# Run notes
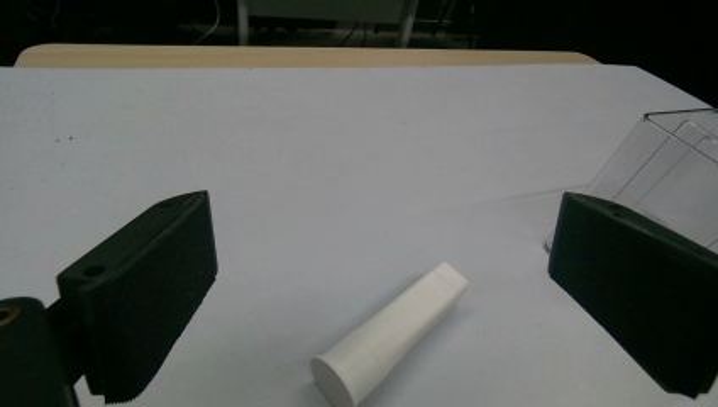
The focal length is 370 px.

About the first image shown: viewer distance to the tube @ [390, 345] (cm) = 15.9
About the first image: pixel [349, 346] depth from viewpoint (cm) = 15.4
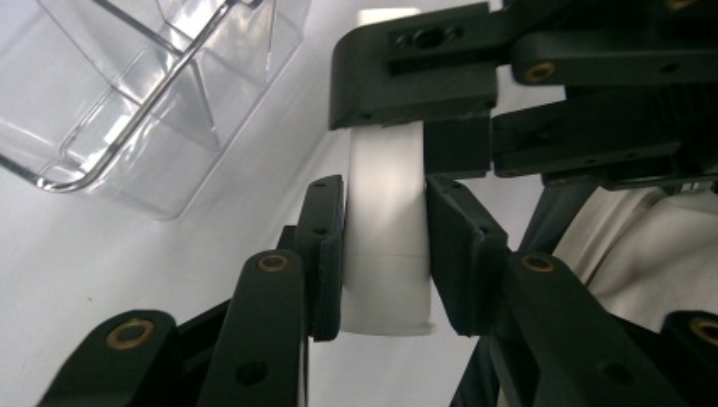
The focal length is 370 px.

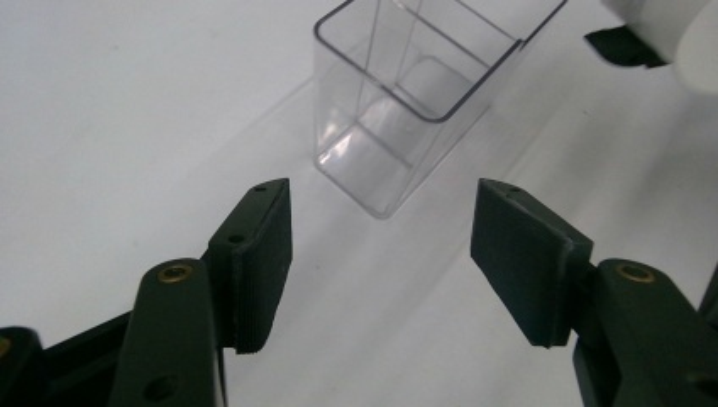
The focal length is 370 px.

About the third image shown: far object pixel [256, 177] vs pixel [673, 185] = pixel [673, 185]
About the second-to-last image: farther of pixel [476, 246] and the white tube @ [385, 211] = white tube @ [385, 211]
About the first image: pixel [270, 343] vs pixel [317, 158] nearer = pixel [270, 343]
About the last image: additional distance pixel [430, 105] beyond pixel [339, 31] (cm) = 10.5
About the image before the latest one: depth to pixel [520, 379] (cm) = 6.6
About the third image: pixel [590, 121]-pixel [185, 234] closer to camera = pixel [185, 234]
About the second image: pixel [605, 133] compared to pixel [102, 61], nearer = pixel [605, 133]
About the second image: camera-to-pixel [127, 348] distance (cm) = 5.4
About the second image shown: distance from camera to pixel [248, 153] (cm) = 18.9
